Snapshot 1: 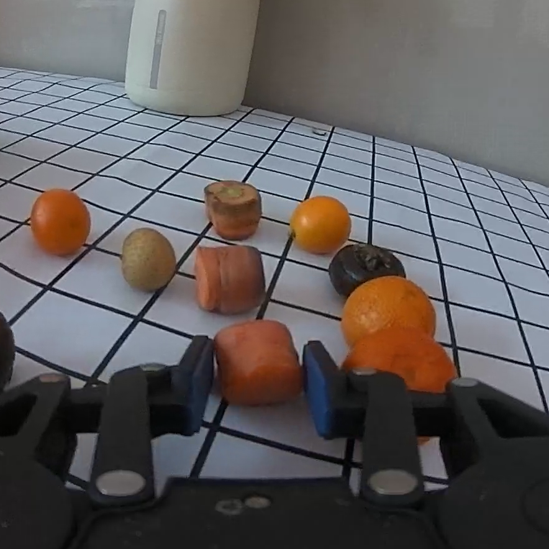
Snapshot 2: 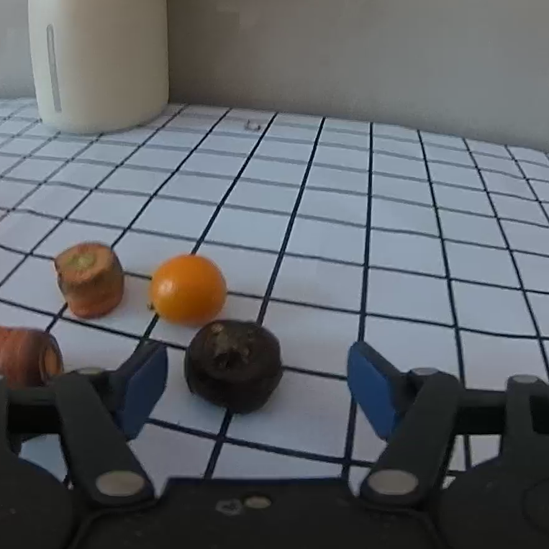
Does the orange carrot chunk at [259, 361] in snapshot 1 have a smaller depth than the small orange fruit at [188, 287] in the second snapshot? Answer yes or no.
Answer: yes
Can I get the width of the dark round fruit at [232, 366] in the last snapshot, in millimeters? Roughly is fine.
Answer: 38mm
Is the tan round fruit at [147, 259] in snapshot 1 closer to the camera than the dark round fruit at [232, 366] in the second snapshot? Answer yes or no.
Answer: no
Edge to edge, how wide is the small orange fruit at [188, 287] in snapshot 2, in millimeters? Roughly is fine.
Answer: 35mm
